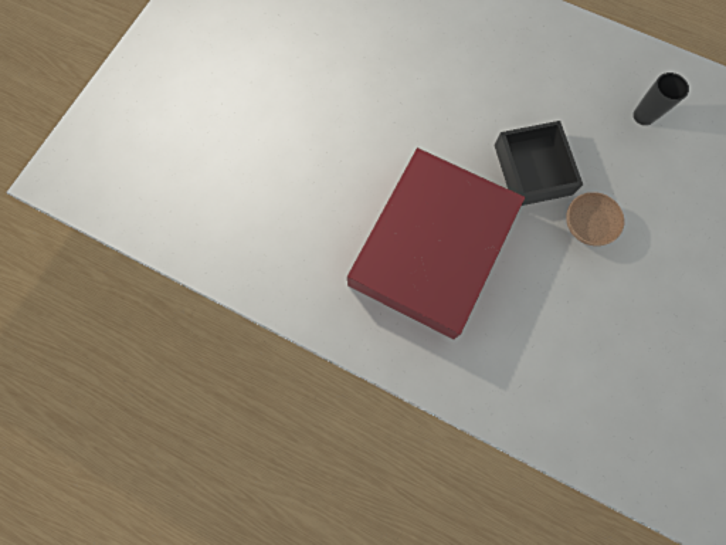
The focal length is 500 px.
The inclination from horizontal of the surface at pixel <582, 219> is 0°.
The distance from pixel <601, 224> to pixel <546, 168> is 13.6 cm.
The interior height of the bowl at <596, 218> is 2.4 cm.
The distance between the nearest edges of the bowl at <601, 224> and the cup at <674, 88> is 17.5 cm.
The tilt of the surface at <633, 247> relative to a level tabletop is 0°.
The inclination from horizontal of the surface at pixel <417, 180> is 0°.
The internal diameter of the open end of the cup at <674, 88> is 4.9 cm.
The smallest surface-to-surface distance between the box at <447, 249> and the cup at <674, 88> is 28.9 cm.
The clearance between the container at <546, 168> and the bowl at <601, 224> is 1.1 cm.
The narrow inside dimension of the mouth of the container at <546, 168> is 9.4 cm.
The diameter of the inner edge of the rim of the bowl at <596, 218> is 9.0 cm.
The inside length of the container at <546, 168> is 11.0 cm.
